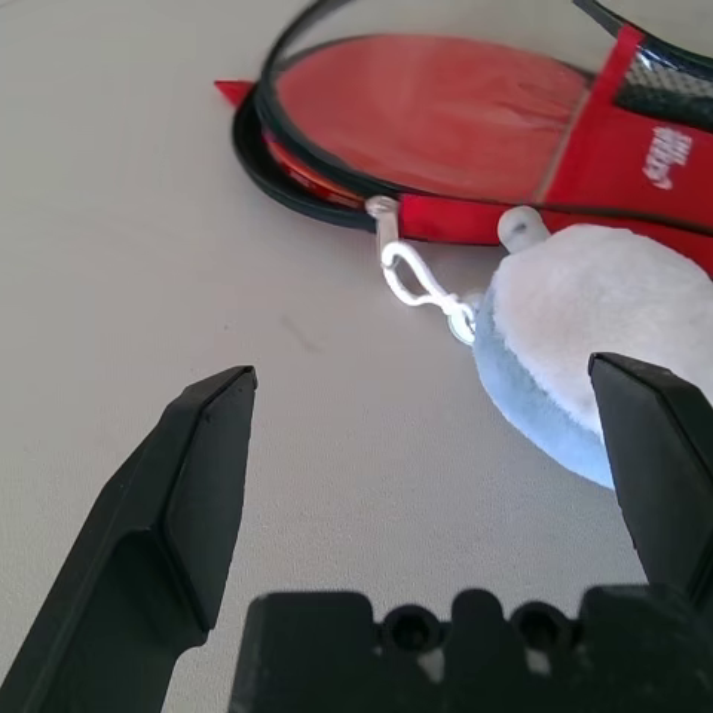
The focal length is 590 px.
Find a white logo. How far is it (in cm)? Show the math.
Pixel: (669, 152)
Edge pixels: (647, 153), (685, 163)
Size in pixels = √((685 − 647)² + (163 − 153)²) = 39 px
Real size ≈ 1.7 cm
Depth = focal length × real size / size in pixels = 590 × 1.7 / 39 = 25.7 cm
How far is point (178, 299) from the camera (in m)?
0.24
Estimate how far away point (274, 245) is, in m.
0.27
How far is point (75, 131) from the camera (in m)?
0.31
